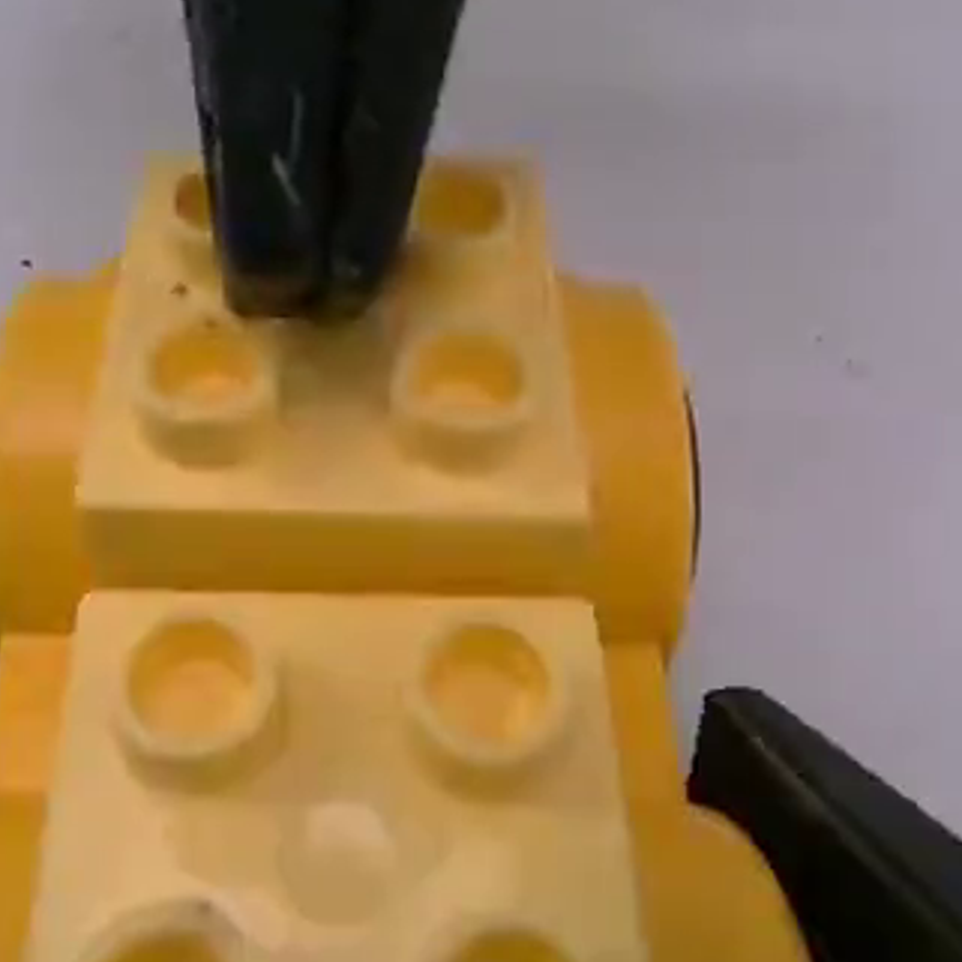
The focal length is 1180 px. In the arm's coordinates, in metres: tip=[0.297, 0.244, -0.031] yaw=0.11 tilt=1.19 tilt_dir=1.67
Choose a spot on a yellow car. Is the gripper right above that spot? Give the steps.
Yellow car: at (334, 531)
Where the gripper would land: (329, 762)
Gap right in the picture: about -0.001 m
Gap up in the picture: about 0.002 m
Picture right, in the arm's axes = (cos(yaw), sin(yaw)) = (cos(0.11), sin(0.11)) = (0.994, 0.110)
Picture up, in the arm's axes = (-sin(yaw), cos(yaw)) = (-0.110, 0.994)
Move = gap right * picture right + gap up * picture up = -0.001 * (0.994, 0.110) + 0.002 * (-0.110, 0.994) = (-0.001, 0.002) m
Target = tip + move = (0.297, 0.244) + (-0.001, 0.002) = (0.296, 0.246) m
Length of the move = sqrt((-0.001)^2 + 0.002^2) = 0.002 m
Lined up (within 0.02 m)? 0.002 < 0.02, so yes
